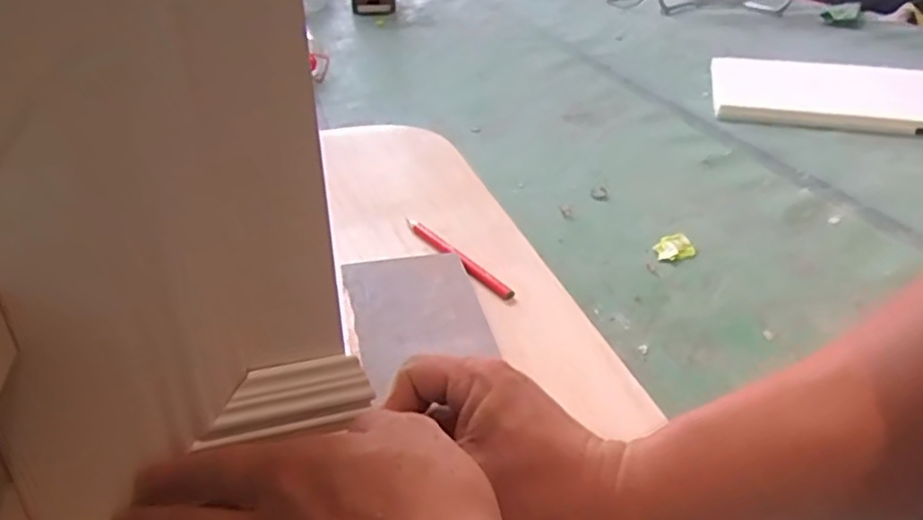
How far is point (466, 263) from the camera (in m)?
0.583
